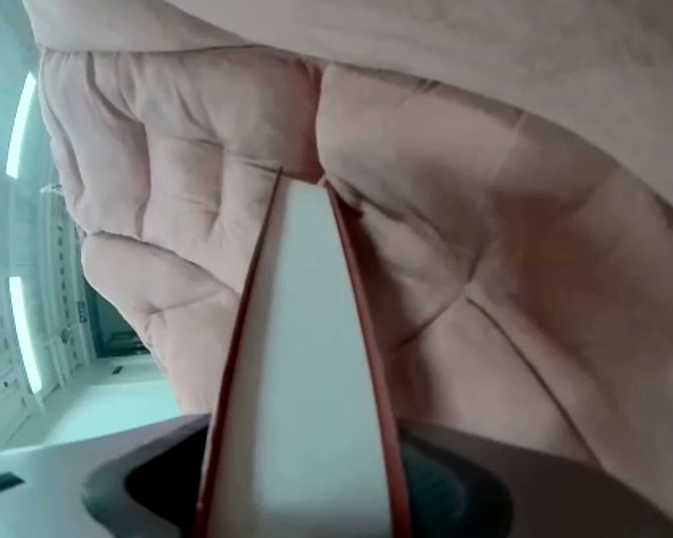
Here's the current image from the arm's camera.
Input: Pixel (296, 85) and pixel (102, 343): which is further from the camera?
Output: pixel (102, 343)
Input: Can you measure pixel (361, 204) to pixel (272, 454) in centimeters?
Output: 19.1
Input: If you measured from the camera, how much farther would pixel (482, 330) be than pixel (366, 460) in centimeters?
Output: 5.8
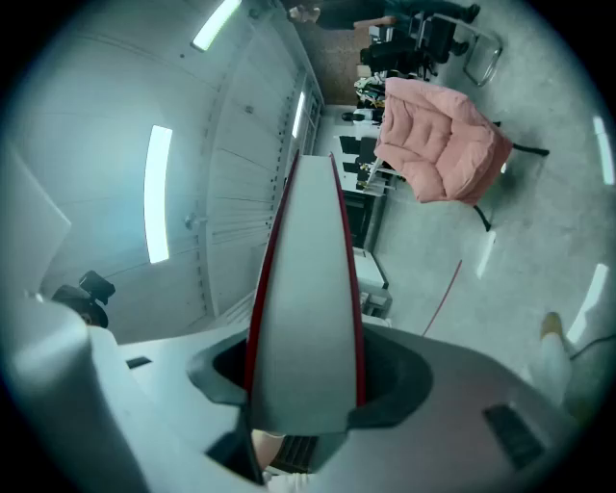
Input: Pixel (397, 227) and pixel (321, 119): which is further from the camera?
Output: pixel (321, 119)
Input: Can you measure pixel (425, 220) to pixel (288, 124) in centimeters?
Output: 362.7
